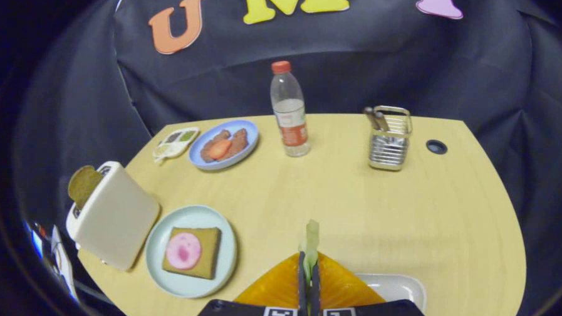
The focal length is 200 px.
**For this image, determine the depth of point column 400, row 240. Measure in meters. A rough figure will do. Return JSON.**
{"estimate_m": 0.24}

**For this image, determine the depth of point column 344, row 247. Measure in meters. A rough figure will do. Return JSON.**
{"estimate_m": 0.27}

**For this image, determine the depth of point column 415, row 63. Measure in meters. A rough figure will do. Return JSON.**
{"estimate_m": 0.48}

